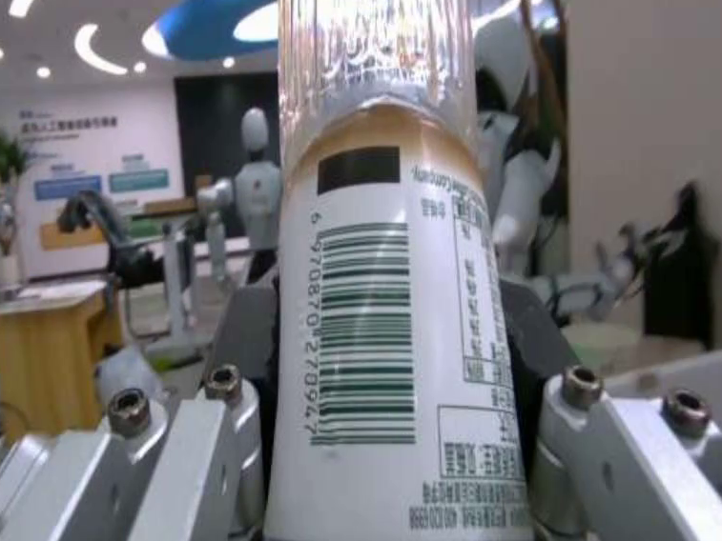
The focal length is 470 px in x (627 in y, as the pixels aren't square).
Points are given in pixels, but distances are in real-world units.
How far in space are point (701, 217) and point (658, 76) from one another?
1.337 feet

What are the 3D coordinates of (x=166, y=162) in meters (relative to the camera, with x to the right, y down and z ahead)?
(-2.317, -0.966, 5.413)

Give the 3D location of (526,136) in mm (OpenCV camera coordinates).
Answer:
(437, -267, 1276)

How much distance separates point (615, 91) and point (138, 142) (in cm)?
499.5

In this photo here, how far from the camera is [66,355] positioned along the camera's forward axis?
1913mm

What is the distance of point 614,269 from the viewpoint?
1256mm

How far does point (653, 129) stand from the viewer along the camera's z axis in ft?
5.799

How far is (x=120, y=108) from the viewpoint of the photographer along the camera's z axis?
5.390 meters

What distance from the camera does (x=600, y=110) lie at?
199.3cm

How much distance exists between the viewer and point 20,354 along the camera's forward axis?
190.8 cm

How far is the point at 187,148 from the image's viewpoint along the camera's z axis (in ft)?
18.107

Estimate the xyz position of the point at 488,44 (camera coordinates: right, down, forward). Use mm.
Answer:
(364, -487, 1372)

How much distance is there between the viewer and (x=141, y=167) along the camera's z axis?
17.511 ft

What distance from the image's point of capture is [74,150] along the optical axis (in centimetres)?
529.6
